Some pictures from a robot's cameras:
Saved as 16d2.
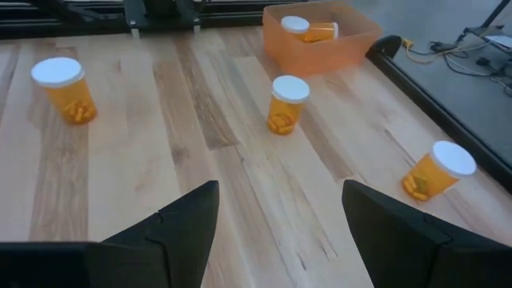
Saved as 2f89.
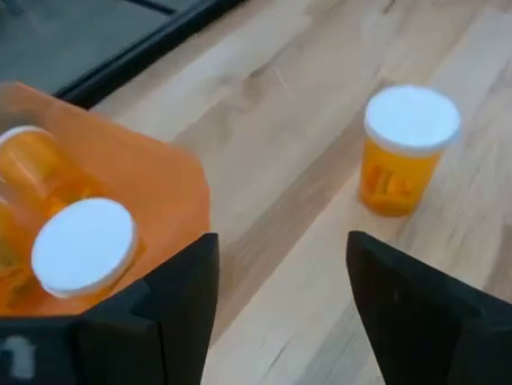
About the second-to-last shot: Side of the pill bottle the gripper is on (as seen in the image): right
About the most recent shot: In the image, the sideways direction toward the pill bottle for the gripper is right.
